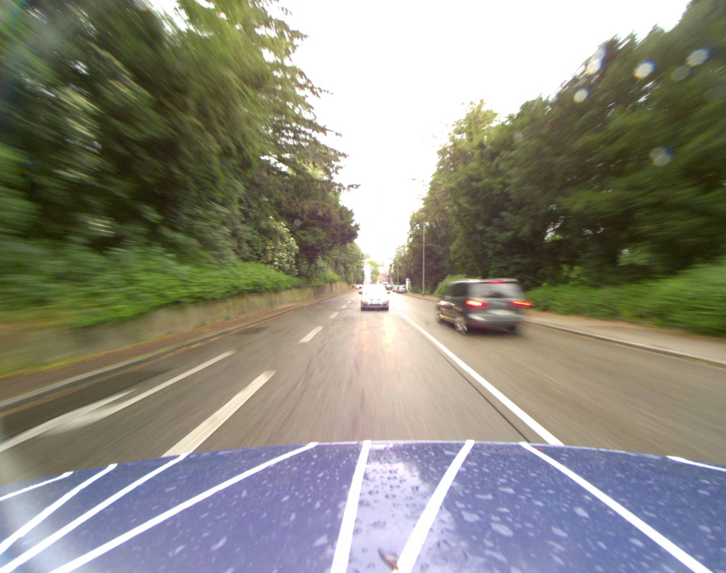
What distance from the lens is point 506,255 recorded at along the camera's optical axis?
702 inches

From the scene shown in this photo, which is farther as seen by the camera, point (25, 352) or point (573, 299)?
point (573, 299)

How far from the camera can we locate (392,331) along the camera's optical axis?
10.3 m

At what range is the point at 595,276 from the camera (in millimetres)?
11688

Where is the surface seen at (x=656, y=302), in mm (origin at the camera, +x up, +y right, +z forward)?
(-483, 8604, 8772)

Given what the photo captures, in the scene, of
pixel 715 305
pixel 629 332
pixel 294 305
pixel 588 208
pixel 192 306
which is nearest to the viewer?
pixel 715 305

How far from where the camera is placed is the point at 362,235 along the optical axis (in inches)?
1181

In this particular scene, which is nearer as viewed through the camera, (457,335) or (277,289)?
(457,335)

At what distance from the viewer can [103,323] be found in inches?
275

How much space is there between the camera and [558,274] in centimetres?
1539

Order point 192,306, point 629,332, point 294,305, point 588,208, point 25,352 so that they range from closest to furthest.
point 25,352
point 629,332
point 588,208
point 192,306
point 294,305

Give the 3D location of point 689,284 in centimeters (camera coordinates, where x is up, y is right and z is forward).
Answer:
(4, 871, 796)

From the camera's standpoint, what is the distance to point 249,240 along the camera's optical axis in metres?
19.4

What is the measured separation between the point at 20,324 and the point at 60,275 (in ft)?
5.79

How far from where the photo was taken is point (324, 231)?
2674cm

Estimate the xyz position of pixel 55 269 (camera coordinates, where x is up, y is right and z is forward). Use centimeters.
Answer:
(36, -662, 669)

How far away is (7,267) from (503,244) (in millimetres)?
18116

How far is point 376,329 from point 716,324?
8.62m

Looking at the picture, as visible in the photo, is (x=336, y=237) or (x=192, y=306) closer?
(x=192, y=306)

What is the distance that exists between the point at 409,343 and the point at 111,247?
36.1 feet

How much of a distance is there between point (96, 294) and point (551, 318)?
1468 cm

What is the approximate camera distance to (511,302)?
7322mm

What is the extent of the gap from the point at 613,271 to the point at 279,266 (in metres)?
19.2
